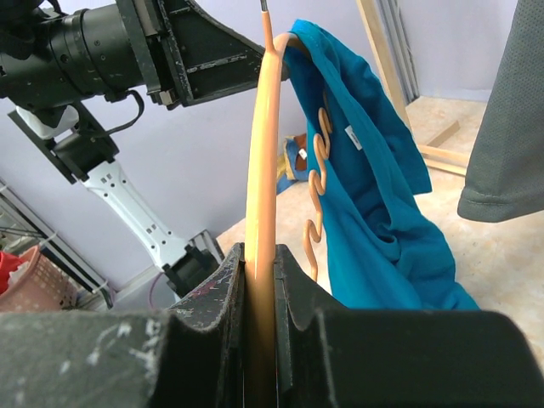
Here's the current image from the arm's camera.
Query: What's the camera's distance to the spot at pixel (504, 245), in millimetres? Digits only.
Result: 472
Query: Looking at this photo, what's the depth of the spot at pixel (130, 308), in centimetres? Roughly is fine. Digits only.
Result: 79
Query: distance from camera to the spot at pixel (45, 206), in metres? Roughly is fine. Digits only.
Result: 0.74
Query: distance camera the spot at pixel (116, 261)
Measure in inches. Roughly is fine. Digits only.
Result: 33
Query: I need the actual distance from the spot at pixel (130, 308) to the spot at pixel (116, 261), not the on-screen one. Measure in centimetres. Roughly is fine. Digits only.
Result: 13
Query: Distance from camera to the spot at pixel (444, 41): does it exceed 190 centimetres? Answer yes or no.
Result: no
